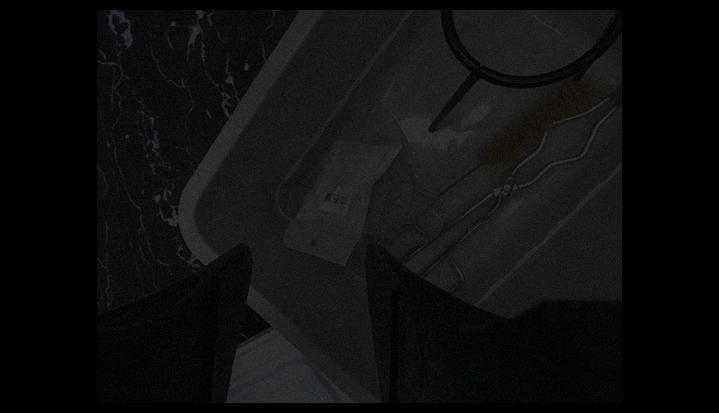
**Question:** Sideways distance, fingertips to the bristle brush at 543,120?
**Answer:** Right: 0.176 m.

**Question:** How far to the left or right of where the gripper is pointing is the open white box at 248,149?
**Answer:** Left: 0.036 m.

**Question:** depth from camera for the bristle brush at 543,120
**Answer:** 0.267 m.

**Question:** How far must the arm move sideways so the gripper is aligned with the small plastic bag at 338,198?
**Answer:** Right: 0.018 m.

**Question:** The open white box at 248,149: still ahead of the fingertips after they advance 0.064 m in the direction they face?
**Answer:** Yes.

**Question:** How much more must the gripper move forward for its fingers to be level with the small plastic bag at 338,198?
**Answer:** 0.080 m.

